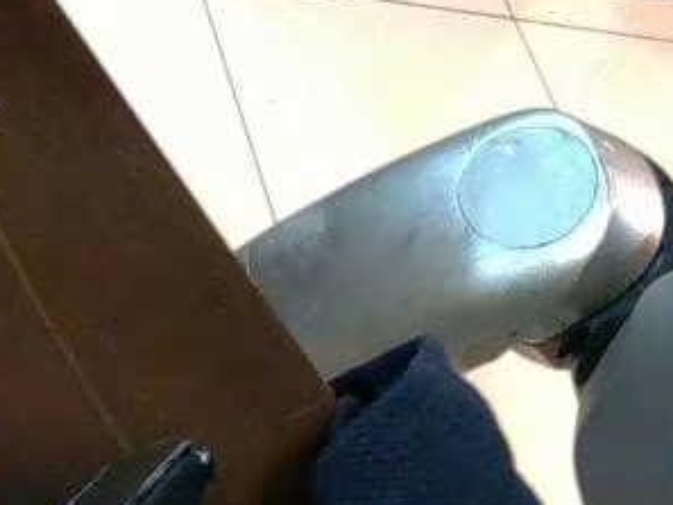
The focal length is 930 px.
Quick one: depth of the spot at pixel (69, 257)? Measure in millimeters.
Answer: 169 millimetres
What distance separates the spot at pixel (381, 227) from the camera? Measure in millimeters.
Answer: 332 millimetres
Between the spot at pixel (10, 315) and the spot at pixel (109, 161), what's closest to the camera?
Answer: the spot at pixel (10, 315)
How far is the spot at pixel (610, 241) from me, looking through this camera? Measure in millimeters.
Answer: 310 millimetres
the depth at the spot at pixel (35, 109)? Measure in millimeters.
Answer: 188 millimetres
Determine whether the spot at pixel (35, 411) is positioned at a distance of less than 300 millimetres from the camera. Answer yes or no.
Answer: yes
